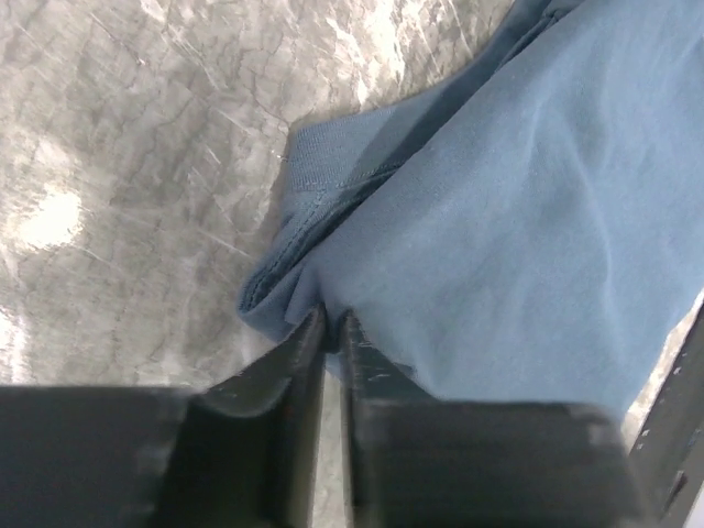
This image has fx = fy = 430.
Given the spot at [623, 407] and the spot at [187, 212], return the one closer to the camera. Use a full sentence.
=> Looking at the spot at [623, 407] and the spot at [187, 212], the camera sits closer to the spot at [187, 212].
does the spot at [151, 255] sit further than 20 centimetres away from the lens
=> No
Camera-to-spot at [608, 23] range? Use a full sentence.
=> In camera coordinates, the spot at [608, 23] has a depth of 18.8 centimetres.
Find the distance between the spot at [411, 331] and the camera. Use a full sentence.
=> The spot at [411, 331] lies at roughly 17.8 centimetres from the camera.
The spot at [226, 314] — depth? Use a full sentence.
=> The spot at [226, 314] appears at a camera distance of 15.8 centimetres.
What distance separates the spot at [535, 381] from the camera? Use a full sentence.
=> By my estimate, the spot at [535, 381] is 21.4 centimetres from the camera.
